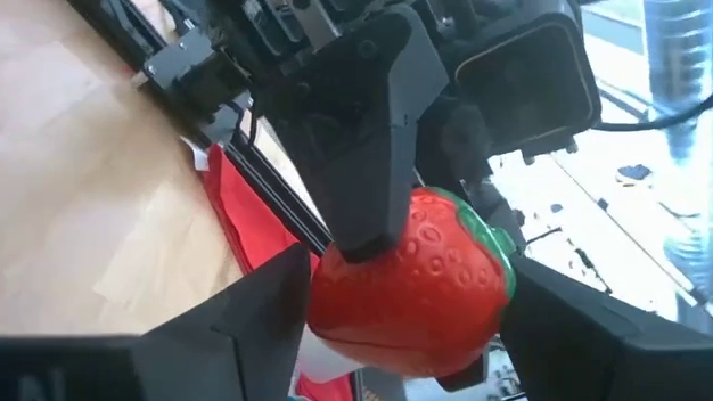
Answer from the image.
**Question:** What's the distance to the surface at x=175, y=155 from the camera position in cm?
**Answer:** 40.1

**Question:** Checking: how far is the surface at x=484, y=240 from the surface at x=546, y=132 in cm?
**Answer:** 10.1

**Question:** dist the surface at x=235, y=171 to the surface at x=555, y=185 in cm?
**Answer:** 422.8

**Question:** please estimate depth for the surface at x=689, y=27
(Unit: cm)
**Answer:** 224.9

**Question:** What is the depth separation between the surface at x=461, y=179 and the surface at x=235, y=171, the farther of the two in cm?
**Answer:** 28.3

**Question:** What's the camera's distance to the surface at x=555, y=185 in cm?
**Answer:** 400.1

